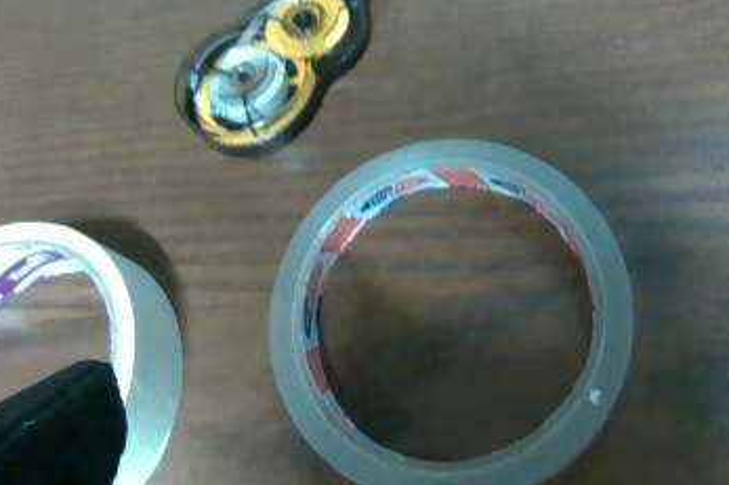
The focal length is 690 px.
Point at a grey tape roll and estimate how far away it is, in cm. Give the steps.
Position in the image: (454, 162)
Endpoints: (269, 323), (631, 323)
Size in pixels = 631 - 269 = 362 px
Physical size ≈ 9.3 cm
Distance from the camera = focal length · physical size / size in pixels = 690 · 9.3 / 362 = 17.7 cm
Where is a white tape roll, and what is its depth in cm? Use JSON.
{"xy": [15, 255], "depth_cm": 20.5}
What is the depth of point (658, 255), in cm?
18.0
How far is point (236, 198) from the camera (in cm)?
21.8
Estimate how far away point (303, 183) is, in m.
0.21
